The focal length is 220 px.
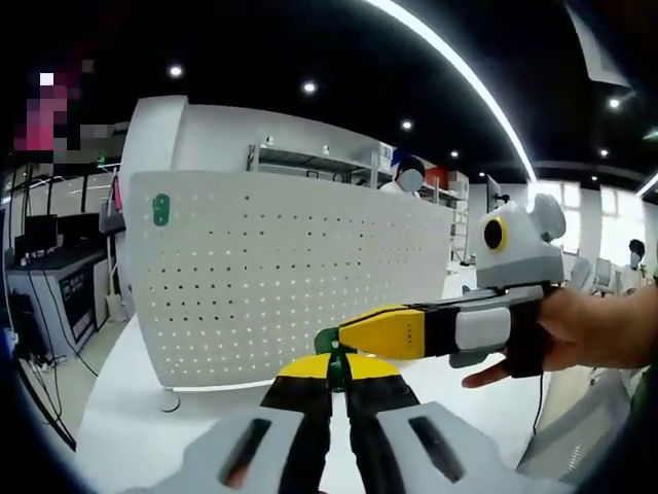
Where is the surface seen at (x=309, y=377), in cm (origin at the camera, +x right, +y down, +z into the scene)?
(-1.1, 5.5, 8.4)

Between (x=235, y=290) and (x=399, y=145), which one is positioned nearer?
(x=235, y=290)

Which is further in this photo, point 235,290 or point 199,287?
point 235,290

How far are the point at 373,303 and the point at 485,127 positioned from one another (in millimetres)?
3965

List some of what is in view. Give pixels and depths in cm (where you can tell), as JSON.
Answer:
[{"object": "white table", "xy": [133, 401]}, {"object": "small green hook", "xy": [327, 341], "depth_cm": 12.5}, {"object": "white perforated plate", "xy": [298, 278], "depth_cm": 34.9}]

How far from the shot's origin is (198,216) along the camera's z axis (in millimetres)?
258

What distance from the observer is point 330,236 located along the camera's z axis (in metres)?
0.367

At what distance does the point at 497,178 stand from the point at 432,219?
629.9 cm

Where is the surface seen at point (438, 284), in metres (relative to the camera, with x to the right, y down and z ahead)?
(0.294, 0.092, 0.561)

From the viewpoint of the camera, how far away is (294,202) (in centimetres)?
32.6

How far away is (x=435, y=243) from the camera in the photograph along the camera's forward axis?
0.521m

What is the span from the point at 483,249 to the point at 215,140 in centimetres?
291.2

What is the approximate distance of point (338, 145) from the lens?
9.997 feet

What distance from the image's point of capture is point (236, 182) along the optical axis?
27.8cm

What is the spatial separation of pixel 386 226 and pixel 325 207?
14.1 centimetres

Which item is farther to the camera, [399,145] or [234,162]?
[399,145]

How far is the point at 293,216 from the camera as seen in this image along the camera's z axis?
32.9 centimetres

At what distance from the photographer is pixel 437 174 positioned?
168.05 inches
